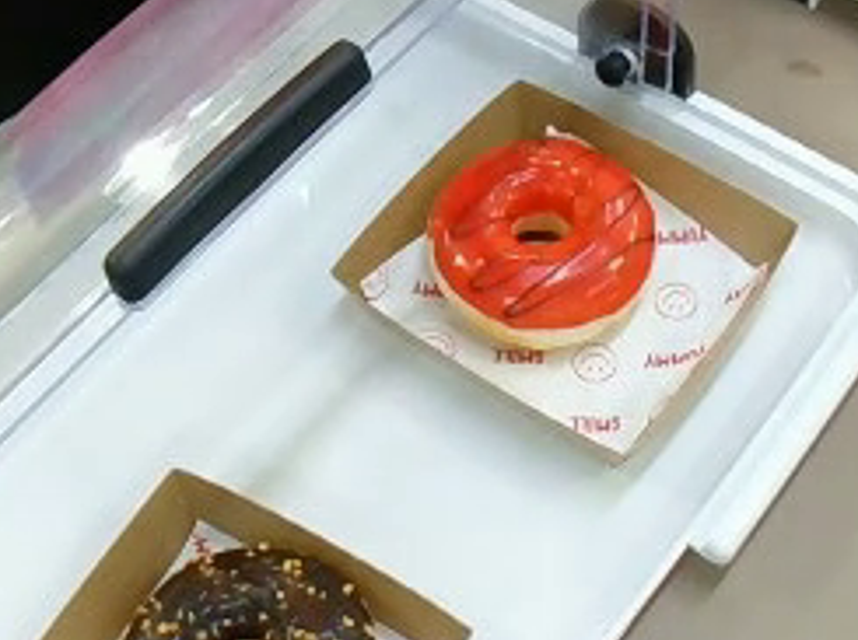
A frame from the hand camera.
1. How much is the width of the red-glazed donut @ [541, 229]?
3.5 inches
